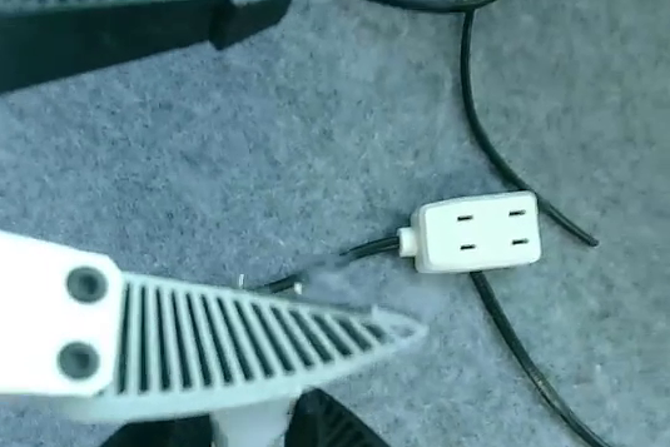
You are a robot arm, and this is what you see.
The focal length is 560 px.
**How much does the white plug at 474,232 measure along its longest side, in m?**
close to 0.062 meters

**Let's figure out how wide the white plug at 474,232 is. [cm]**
It's about 3.3 centimeters across.

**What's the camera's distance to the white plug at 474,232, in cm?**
Looks like 25.3 centimeters.

